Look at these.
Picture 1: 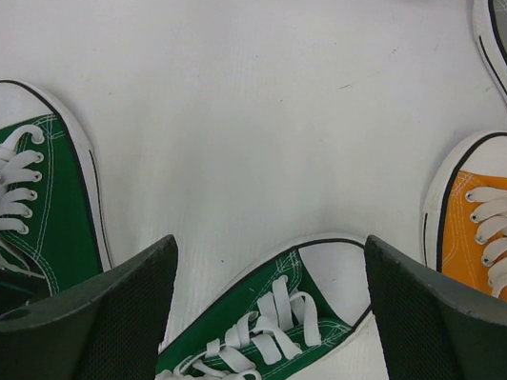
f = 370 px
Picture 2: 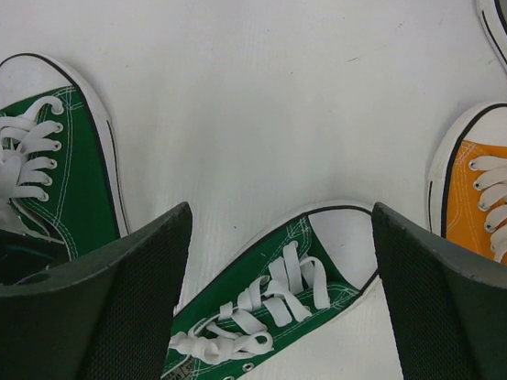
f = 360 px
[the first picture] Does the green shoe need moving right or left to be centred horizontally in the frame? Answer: right
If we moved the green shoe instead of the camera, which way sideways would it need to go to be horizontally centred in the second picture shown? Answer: right
